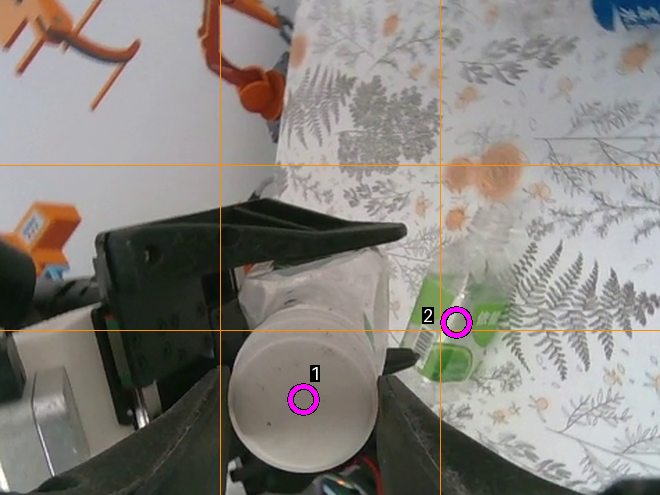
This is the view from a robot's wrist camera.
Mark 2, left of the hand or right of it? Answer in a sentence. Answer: For mark 2, it's right.
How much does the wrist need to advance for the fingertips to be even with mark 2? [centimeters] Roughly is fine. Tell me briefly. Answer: 18 centimeters ahead.
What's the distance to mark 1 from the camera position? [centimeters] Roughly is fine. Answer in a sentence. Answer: It's roughly 14 centimeters from the lens.
